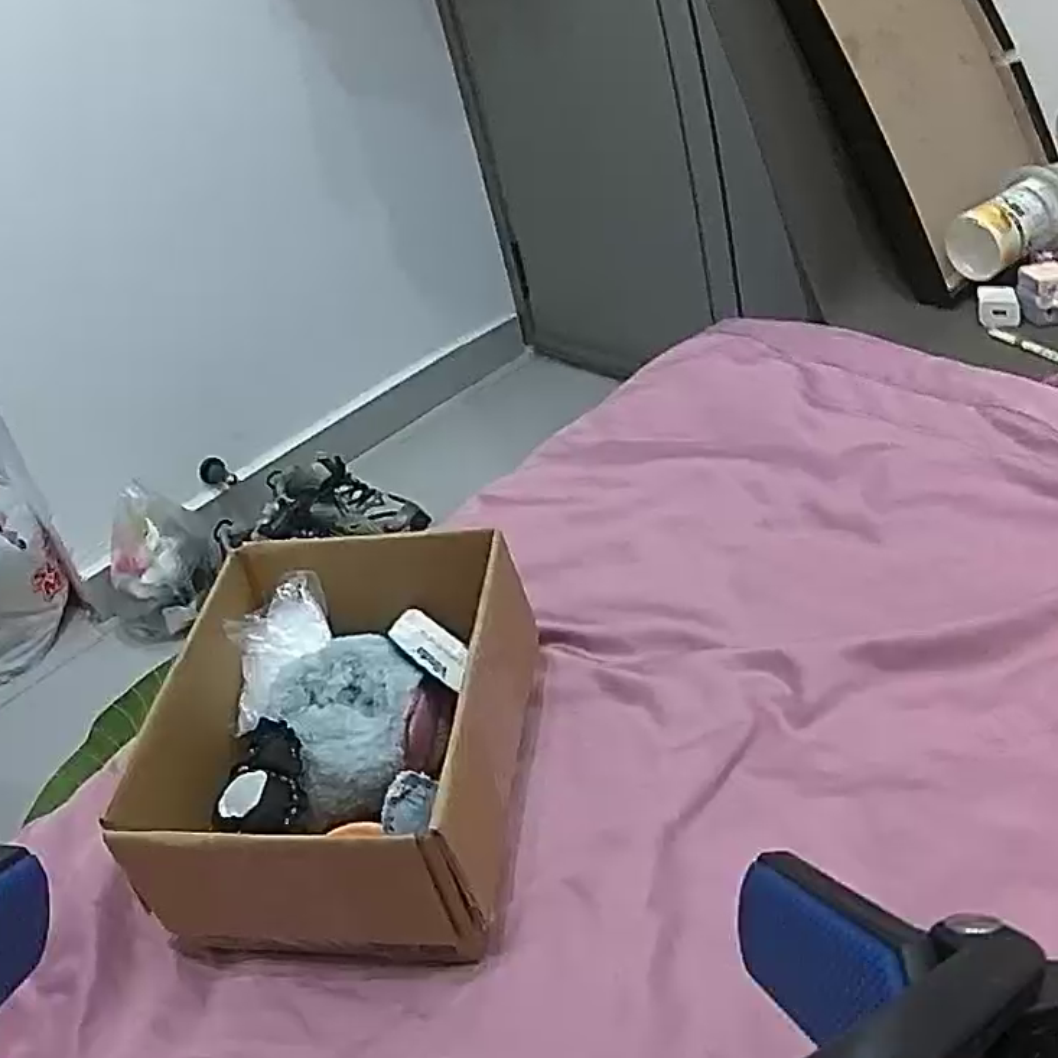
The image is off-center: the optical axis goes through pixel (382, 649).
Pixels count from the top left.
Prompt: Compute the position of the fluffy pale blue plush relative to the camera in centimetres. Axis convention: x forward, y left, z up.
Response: (54.3, 2.1, -4.9)

